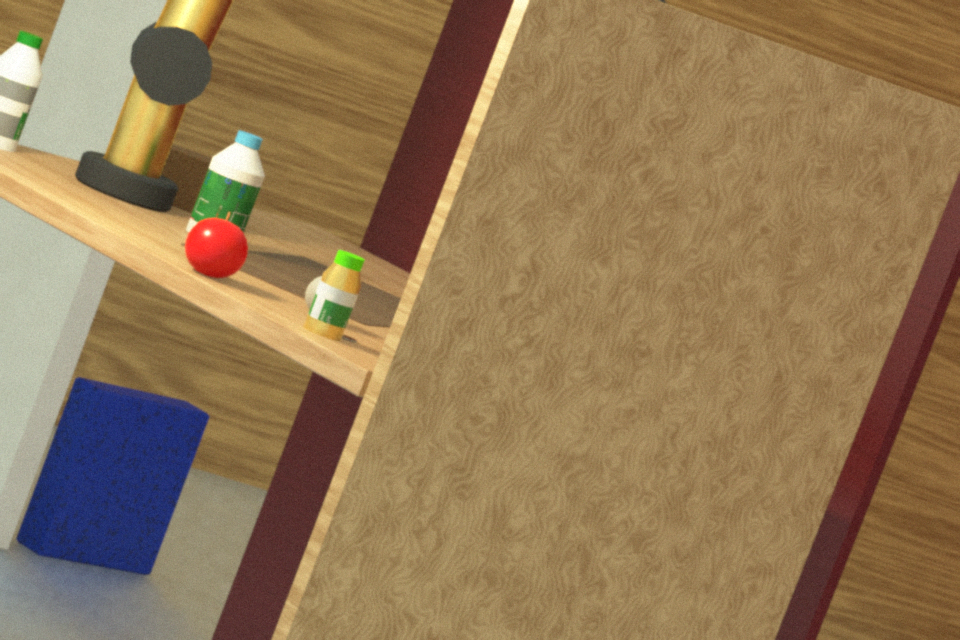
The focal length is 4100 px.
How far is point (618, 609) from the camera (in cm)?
455.3
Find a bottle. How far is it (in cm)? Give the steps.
Pixel: (18, 87)
Edges: (21, 31), (21, 133)
Span in pixels = 133 - 31 = 102 px
Real span ≈ 12.3 cm
Distance = focal length · real span / span in pixels = 4100 · 12.3 / 102 = 494.4 cm
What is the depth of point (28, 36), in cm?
491.8
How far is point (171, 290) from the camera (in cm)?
447.9
